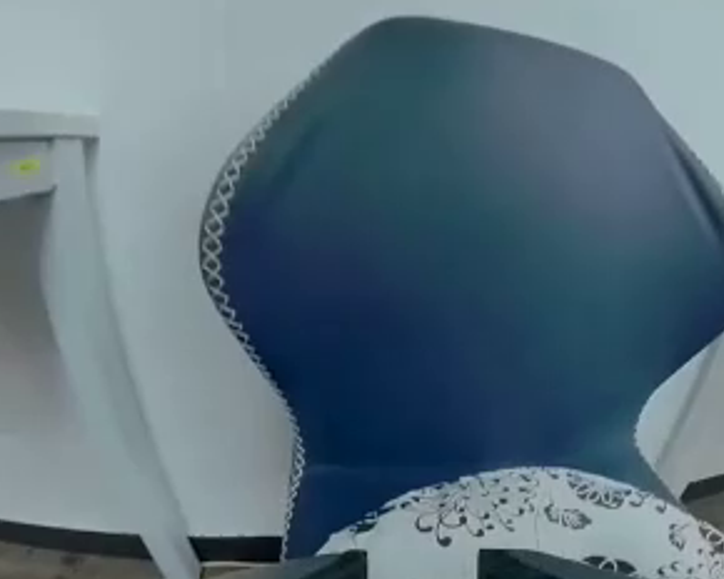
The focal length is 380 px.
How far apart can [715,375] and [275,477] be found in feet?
2.642

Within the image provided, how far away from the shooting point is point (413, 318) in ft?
0.881

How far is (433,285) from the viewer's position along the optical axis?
263mm

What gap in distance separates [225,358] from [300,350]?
27.0 centimetres

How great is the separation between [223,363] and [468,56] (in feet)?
1.453

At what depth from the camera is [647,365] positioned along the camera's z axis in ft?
0.956

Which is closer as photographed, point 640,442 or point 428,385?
point 428,385

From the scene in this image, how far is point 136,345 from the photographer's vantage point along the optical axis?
1.585 feet

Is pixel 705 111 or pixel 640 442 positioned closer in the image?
pixel 705 111

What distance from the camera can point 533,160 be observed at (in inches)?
10.41

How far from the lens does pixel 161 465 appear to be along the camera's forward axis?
53.4 centimetres

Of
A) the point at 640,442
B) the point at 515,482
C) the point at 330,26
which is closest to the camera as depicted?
the point at 515,482

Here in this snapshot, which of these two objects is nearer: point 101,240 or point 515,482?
point 515,482

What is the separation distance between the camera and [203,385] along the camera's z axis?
50.4cm

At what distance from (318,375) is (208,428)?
340 millimetres

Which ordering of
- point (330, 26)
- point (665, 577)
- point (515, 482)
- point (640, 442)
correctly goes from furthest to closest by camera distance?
point (640, 442) → point (330, 26) → point (515, 482) → point (665, 577)

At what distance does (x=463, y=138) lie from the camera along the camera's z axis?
0.260 meters

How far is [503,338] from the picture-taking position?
0.913ft

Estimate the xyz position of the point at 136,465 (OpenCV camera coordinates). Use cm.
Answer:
(-34.3, 24.2, 48.6)

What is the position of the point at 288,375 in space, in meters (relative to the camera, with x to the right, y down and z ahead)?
(-0.057, 0.064, 0.281)

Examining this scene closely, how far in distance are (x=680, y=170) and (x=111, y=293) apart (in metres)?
0.639

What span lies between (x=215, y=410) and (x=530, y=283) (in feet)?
1.491

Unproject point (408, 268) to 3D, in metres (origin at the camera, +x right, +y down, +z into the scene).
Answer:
(0.031, -0.015, 0.259)
